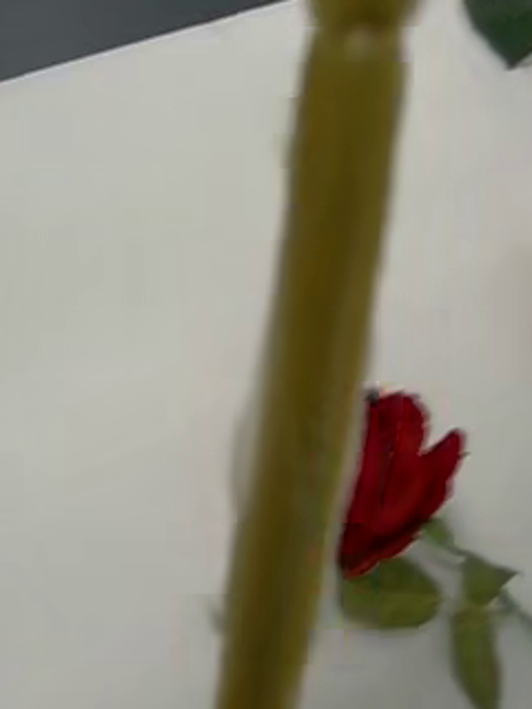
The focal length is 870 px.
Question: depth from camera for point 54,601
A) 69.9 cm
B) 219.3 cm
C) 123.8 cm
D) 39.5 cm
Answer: D

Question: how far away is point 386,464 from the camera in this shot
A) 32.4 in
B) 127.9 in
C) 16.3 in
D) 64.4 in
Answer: C

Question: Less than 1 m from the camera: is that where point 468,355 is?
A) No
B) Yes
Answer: B

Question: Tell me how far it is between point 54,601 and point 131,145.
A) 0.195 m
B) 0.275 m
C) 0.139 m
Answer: B

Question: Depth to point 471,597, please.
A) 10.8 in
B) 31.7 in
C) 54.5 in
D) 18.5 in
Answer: D

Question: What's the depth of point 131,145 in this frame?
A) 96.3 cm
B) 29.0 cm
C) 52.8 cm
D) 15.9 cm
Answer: C

